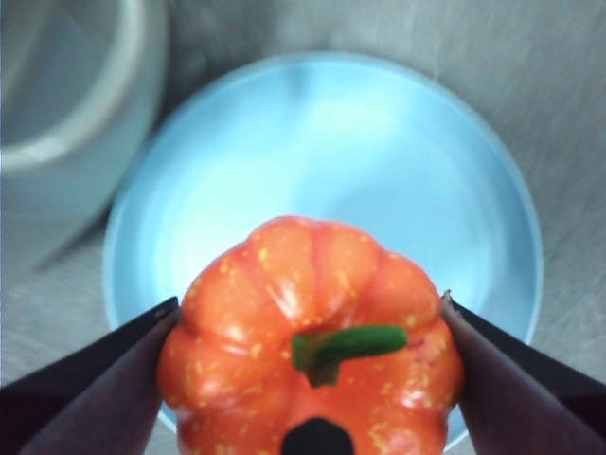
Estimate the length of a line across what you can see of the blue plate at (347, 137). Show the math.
True size: about 19.1 cm
Edges: (124, 187), (530, 200)
Size in pixels = sqrt((530 - 124)^2 + (200 - 187)^2) = 406 px
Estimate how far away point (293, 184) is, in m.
0.23
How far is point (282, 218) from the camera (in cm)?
11.0
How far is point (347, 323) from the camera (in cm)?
9.3
